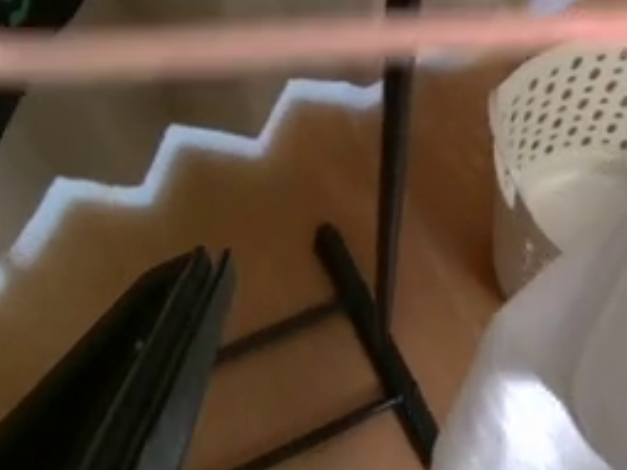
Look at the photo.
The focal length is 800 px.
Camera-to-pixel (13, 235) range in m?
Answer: 1.24m.
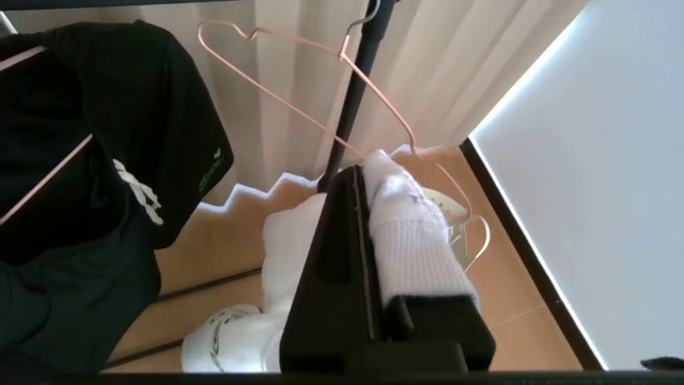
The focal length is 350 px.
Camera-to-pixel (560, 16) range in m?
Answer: 1.06m.
